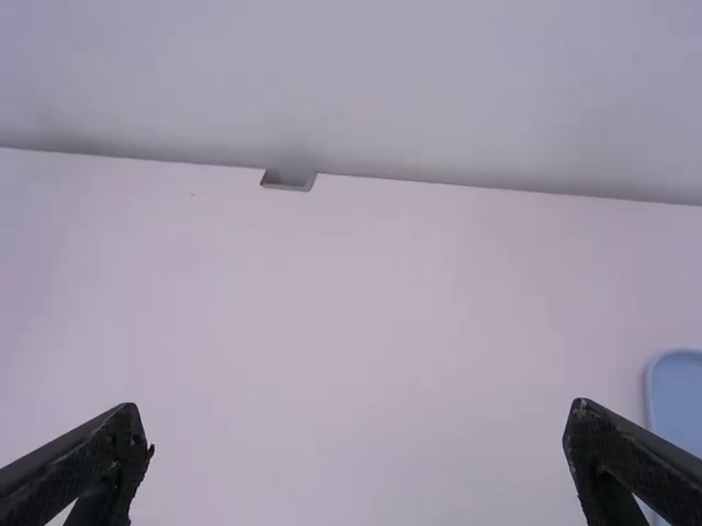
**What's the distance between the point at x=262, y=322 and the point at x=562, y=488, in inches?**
10.8 in

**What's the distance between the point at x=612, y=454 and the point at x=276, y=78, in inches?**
18.2 in

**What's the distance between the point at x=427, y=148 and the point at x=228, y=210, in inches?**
9.3 in

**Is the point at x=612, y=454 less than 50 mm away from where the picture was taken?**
No

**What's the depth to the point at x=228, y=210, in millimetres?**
495 mm

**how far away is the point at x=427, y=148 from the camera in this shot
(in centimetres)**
48.3 cm

